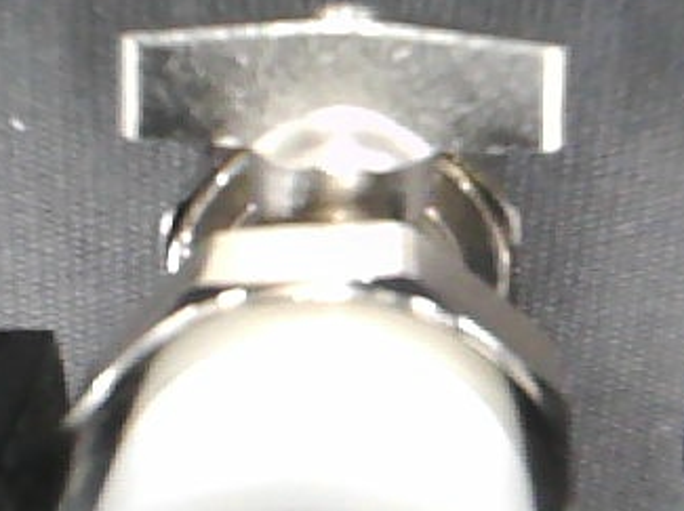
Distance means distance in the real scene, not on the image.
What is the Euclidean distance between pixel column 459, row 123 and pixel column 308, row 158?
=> About 1.7 cm.
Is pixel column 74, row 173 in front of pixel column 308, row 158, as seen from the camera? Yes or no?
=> No.
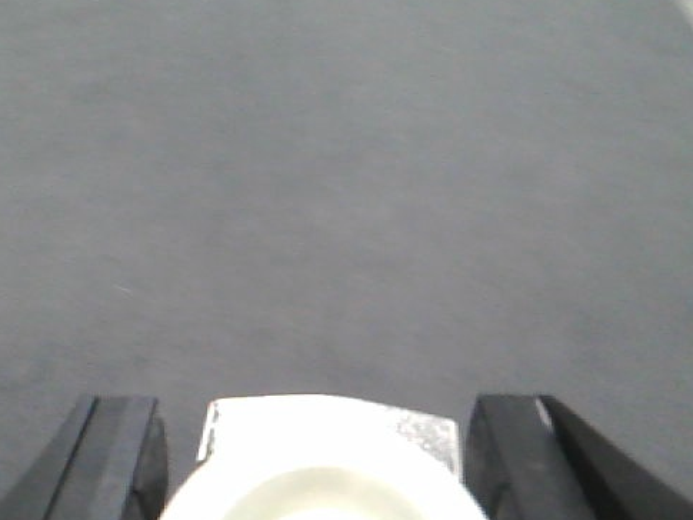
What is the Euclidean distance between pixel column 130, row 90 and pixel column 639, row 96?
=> About 44.4 cm.
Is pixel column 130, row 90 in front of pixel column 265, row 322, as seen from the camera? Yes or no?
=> No.
